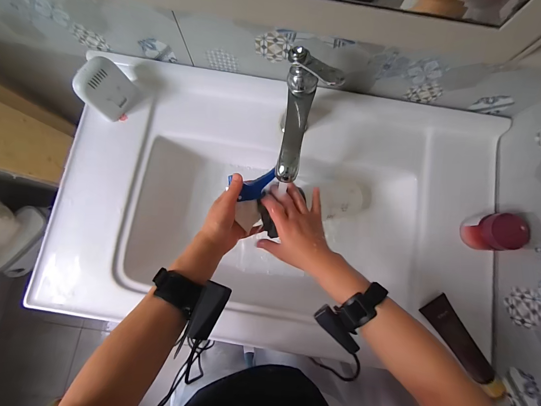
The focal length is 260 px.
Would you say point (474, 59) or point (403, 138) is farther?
point (403, 138)

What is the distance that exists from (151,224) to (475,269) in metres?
0.61

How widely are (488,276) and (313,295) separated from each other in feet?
1.04

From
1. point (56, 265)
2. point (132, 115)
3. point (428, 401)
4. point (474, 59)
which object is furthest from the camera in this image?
point (132, 115)

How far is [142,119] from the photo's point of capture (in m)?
0.51

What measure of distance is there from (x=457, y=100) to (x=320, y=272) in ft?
1.29

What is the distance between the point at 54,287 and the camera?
444 mm

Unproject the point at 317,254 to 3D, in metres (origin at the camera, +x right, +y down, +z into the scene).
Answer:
(0.071, 0.078, 0.393)

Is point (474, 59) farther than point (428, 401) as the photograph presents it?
Yes

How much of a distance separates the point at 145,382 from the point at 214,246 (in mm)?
173

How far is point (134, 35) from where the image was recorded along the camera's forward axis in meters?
0.44

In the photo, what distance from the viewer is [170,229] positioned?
20.70 inches

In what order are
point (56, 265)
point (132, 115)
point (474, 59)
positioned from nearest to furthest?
point (474, 59) → point (56, 265) → point (132, 115)

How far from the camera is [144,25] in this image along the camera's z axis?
412 millimetres

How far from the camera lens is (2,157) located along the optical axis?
63.1 cm

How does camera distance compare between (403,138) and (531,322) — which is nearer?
(531,322)

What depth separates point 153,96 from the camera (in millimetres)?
503

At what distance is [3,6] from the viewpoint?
1.340 feet

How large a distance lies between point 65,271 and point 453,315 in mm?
668

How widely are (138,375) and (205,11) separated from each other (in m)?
0.48

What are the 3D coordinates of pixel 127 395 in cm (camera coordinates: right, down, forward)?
(-14.4, 19.3, 25.9)

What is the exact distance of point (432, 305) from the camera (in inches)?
17.32

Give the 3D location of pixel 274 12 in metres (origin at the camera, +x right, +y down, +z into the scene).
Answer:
(0.007, -0.302, 0.408)
